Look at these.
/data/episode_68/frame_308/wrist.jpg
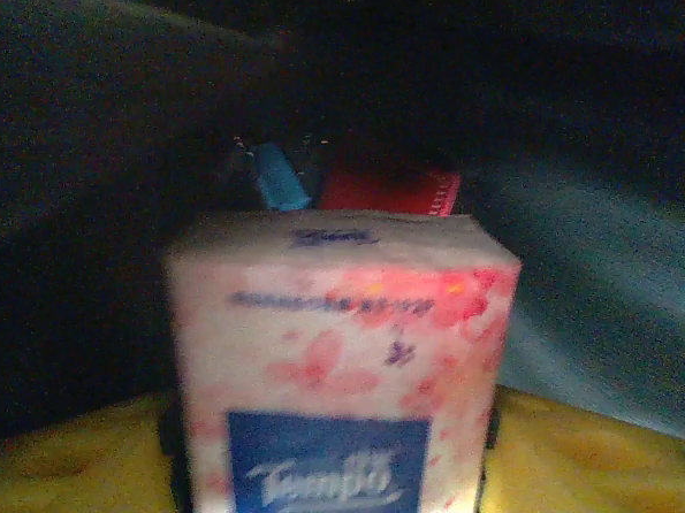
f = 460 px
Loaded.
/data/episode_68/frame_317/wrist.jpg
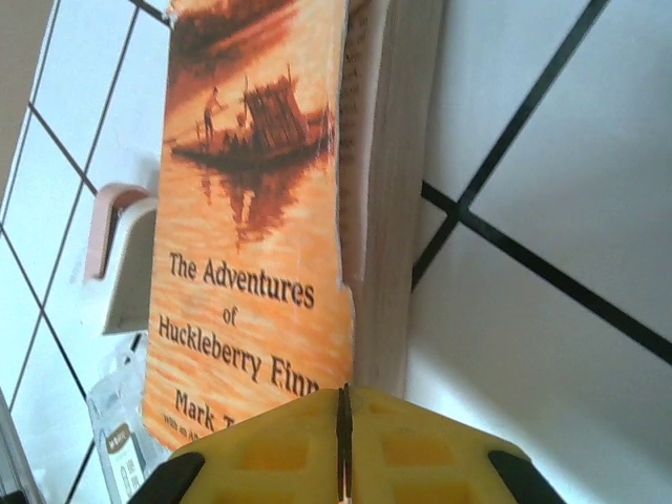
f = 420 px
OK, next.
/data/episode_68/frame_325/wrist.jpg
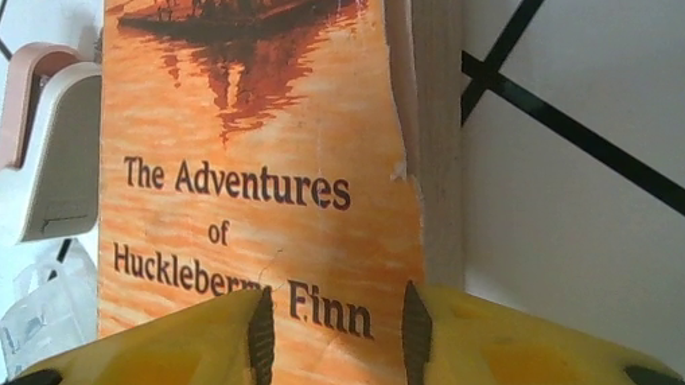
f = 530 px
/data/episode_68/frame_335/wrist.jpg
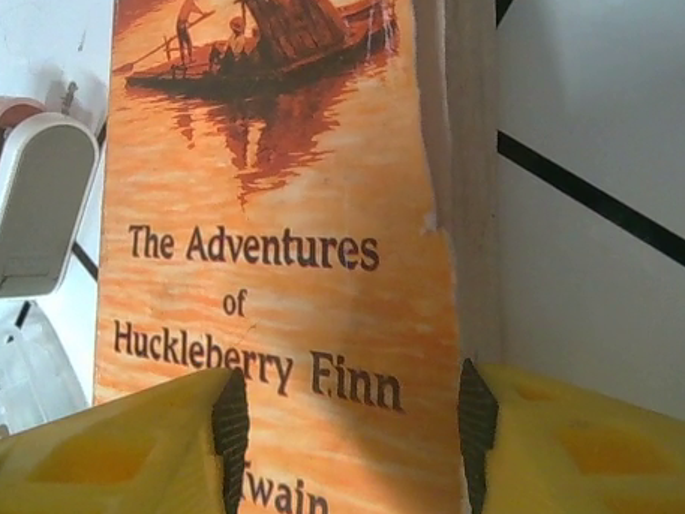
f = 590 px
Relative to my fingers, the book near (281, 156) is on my left.
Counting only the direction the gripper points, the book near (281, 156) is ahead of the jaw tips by 4.5 centimetres.
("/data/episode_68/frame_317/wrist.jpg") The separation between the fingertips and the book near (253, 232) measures 5.6 centimetres.
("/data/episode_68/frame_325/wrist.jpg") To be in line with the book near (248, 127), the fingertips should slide 2.0 centimetres to the left.
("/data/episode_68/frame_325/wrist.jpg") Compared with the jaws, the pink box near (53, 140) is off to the left.
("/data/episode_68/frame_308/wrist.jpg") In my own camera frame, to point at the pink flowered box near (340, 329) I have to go up.
